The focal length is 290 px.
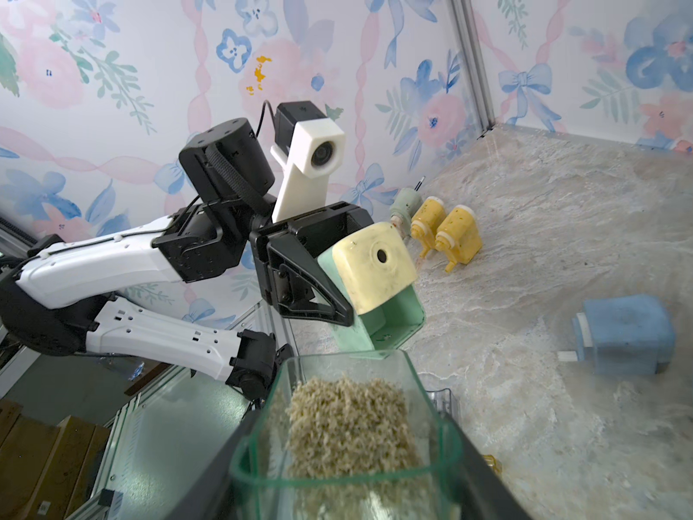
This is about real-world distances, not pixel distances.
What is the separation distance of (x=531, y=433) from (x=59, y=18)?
0.88 meters

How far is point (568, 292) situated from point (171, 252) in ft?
1.73

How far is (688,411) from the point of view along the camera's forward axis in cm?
28.5

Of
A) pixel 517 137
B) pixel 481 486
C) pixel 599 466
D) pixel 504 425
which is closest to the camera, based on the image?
pixel 481 486

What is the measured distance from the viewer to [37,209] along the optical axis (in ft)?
1.91

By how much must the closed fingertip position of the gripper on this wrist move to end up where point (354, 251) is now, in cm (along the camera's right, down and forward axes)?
(0.2, -5.5, 8.7)

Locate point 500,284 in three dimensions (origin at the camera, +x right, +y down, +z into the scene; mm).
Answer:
(258, 38, 480)

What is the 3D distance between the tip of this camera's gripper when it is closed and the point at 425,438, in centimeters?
2.2

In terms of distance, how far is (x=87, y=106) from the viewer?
20.90 inches

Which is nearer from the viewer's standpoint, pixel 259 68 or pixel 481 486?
pixel 481 486

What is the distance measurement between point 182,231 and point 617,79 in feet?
2.35

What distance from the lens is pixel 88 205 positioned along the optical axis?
1.982 feet

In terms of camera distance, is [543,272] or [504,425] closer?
[504,425]

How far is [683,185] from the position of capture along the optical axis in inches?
16.63

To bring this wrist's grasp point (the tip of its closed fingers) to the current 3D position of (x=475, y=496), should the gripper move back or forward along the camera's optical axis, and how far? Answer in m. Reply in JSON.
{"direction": "back", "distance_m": 0.033}

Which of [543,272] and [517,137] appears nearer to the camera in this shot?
[543,272]

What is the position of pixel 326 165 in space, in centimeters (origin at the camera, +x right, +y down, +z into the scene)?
(-1.5, -6.5, 21.6)

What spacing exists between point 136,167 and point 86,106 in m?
0.11

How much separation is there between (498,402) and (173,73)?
2.425 ft

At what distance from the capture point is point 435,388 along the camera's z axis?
432 millimetres

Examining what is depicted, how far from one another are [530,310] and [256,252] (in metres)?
0.41

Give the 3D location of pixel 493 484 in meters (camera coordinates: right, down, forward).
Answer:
(0.033, 0.046, 0.063)

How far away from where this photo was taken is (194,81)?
564 millimetres

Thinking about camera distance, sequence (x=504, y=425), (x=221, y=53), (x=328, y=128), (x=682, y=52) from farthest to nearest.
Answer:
(x=221, y=53) > (x=682, y=52) > (x=504, y=425) > (x=328, y=128)

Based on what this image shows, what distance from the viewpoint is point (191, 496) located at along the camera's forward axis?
0.06m

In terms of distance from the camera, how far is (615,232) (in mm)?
433

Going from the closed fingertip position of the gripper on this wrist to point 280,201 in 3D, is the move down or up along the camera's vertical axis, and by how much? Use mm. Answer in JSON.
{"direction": "up", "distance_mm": 95}
